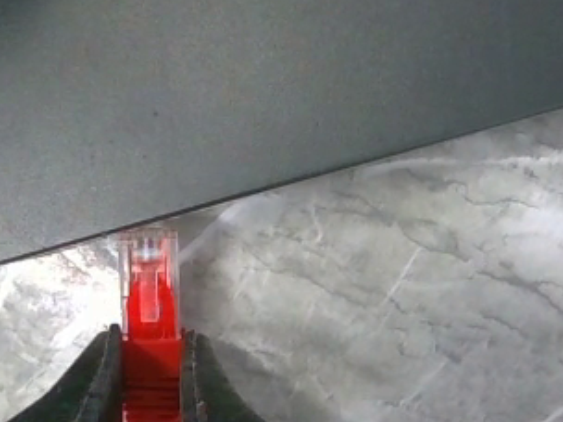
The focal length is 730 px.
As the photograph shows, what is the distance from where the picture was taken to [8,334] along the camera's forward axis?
0.16m

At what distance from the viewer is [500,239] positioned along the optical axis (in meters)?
0.15

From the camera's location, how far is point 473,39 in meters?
0.13

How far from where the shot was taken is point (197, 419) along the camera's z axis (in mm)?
95

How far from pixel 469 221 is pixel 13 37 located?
9.7cm

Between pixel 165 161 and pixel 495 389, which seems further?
pixel 495 389

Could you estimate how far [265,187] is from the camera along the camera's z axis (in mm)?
131

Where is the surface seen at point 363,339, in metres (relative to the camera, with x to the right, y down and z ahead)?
(0.017, 0.027, 0.156)

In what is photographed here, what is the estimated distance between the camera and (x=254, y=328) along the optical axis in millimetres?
157

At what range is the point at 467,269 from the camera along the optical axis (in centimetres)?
15.5

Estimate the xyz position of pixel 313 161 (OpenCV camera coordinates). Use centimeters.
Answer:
(0.5, -0.8, 13.0)

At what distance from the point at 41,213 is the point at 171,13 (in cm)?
4.4

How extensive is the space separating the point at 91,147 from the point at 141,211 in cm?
1.5

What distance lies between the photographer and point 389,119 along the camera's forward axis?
5.11 inches

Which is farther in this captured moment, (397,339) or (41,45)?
(397,339)

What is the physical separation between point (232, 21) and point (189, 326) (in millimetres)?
66

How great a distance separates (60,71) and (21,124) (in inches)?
0.49

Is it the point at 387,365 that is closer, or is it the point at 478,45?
the point at 478,45

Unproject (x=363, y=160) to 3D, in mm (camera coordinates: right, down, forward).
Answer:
(14, -9, 130)

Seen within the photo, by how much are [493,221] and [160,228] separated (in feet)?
0.23

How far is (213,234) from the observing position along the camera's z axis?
0.16 metres
